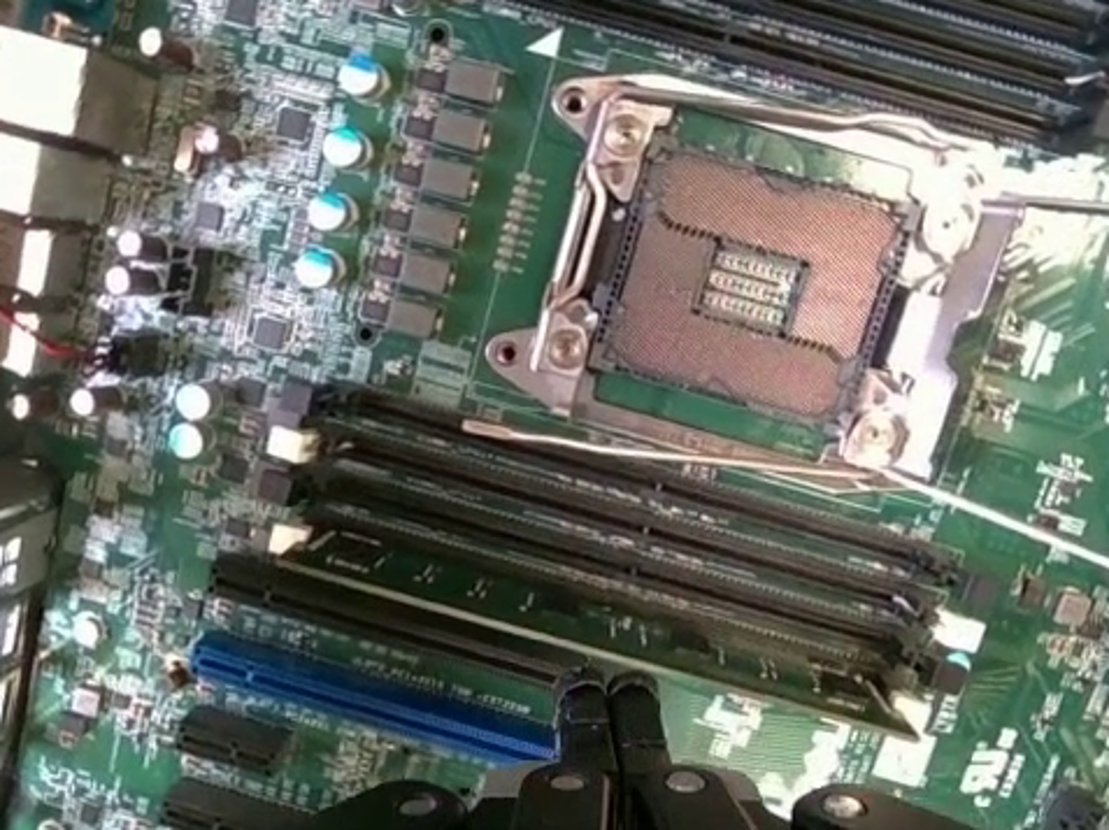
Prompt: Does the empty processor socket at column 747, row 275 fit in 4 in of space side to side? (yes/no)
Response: Yes.

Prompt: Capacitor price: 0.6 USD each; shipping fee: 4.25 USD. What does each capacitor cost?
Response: 0.6 USD

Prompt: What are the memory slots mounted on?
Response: A green circuit board

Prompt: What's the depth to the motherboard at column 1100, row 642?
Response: 8.1 in.

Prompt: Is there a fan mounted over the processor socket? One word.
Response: No

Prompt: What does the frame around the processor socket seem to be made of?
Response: Shiny metal

